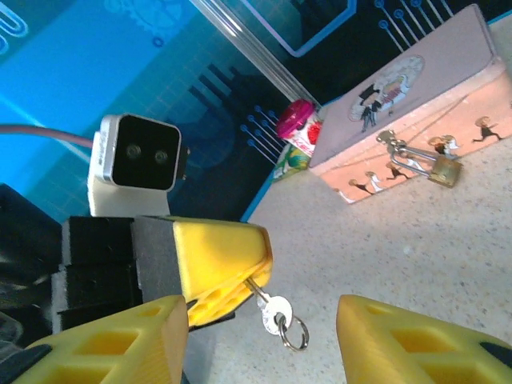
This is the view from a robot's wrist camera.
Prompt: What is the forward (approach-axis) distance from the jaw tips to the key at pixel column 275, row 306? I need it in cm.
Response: 2.5 centimetres along the approach axis.

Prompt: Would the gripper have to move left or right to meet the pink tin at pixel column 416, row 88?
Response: Right, as far as I can tell.

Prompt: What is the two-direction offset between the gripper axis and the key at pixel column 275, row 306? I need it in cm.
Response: The gripper should go 0.6 centimetres right and 2.4 centimetres down.

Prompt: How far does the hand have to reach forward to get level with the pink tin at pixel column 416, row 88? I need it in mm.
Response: About 313 millimetres, forward only.

